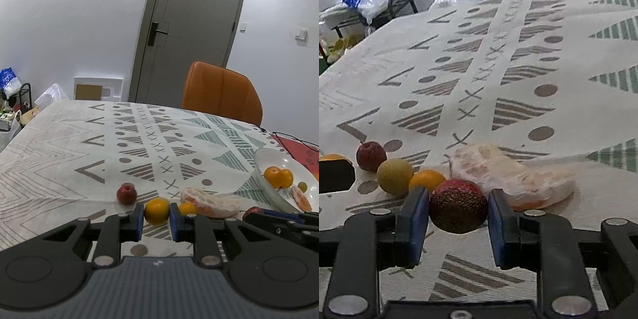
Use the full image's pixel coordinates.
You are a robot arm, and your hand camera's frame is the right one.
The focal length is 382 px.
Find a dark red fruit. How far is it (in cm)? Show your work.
Location: (458, 205)
Edge pixels: (458, 179), (458, 234)
Apparent span = 234 − 179 = 55 px
True span ≈ 2.0 cm
Distance from the camera = focal length × true span / apparent span = 382 × 2.0 / 55 = 13.9 cm
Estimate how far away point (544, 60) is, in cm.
33.9
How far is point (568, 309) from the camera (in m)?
0.055
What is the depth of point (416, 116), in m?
0.334
